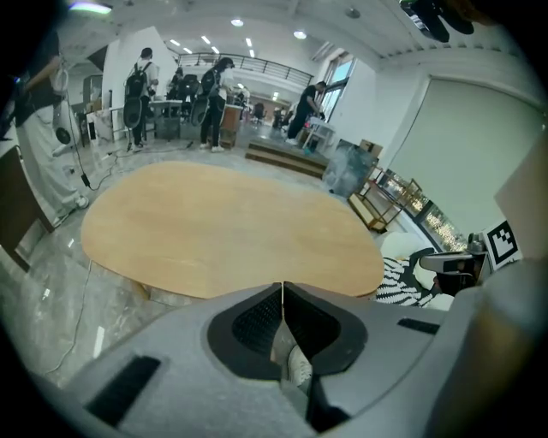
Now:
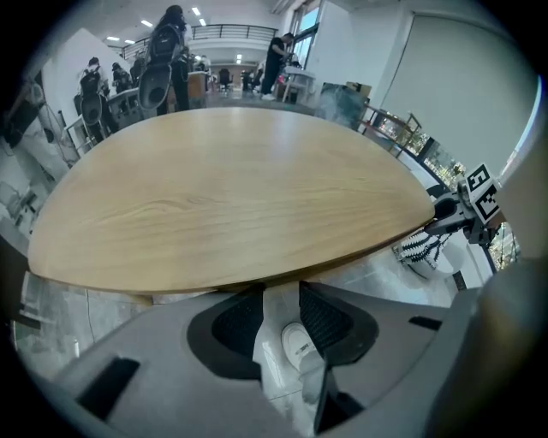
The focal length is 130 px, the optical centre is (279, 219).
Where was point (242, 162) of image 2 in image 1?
[238, 246]
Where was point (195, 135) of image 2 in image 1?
[217, 211]
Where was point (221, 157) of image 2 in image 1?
[228, 239]
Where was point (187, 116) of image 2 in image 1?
[215, 178]
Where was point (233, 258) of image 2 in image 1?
[223, 292]
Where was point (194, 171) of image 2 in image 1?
[214, 246]
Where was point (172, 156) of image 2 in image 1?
[203, 229]
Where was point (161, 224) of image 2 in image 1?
[198, 272]
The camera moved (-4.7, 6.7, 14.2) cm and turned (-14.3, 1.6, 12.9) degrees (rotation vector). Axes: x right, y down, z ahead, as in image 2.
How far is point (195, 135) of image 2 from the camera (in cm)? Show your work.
Same point in image 1: (217, 211)
Lens distortion: too large to triangulate
Depth: about 15.7 cm
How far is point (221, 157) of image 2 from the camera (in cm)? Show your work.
Same point in image 1: (228, 239)
Lens distortion: too large to triangulate
Depth: about 12.5 cm
